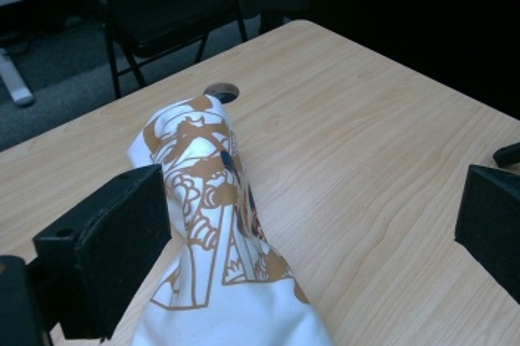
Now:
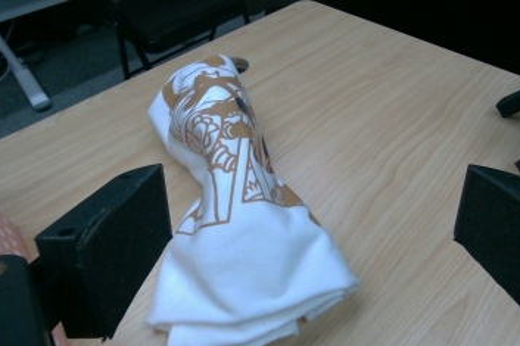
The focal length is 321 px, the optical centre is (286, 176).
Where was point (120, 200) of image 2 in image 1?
on the gripper
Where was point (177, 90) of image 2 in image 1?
[159, 134]
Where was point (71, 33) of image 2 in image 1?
[58, 24]
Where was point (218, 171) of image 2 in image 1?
[197, 248]
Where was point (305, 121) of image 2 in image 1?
[296, 162]
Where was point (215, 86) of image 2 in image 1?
[199, 137]
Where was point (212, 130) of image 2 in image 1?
[193, 197]
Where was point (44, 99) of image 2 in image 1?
[27, 94]
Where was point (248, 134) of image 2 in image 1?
[232, 199]
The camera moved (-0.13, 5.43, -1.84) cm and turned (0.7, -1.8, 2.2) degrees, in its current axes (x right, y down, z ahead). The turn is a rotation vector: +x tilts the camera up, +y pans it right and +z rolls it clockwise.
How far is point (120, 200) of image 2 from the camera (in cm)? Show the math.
In image 1: it moves with the camera, so can't triangulate
Estimated depth ≈ 7.2 cm
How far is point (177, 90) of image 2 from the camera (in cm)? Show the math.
In image 1: (159, 134)
Lens distortion: small
With the camera's turn undone = (159, 134) rotated by (-0.7, 1.8, -2.2) degrees = (169, 143)
Parallax in y = 143 − 90 = 53 px
Pixels from centre = 143 − 176 = -33 px
Depth = (focal length × move down − pixels from centre × move ahead) ÷ parallax = (321 × 5.43 − (-33) × (-1.84)) ÷ 53 = (1743.03 − 60.72) ÷ 53 = 1682.31 ÷ 53 = 31.7 cm
